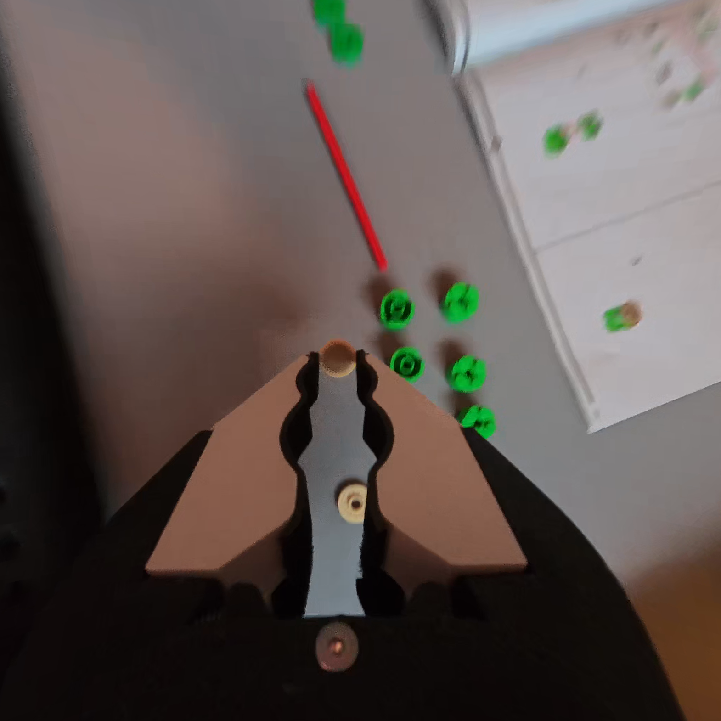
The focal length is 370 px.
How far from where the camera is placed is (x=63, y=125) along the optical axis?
18.0 centimetres

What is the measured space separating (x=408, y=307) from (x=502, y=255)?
5.9 centimetres

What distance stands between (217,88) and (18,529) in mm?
219

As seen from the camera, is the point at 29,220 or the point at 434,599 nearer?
the point at 434,599

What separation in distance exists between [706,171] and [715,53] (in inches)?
2.30

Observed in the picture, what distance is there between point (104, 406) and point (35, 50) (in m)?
0.174

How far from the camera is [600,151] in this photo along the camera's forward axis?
0.206m

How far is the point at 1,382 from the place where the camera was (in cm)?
14.5

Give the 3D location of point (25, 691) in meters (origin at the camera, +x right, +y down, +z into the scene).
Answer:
(-0.045, 0.044, 0.043)

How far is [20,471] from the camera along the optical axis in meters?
0.141

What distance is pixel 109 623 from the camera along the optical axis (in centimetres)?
5.1

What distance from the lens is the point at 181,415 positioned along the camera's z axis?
17.2 cm

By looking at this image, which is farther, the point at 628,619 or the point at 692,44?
the point at 692,44

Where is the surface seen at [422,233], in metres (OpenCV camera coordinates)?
(0.030, -0.062, 0.194)

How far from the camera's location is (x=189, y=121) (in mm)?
187

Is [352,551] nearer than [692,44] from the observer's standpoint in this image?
Yes

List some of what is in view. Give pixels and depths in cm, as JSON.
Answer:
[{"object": "tan round tile", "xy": [336, 359], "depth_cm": 15.5}]

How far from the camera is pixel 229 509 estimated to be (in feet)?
0.231
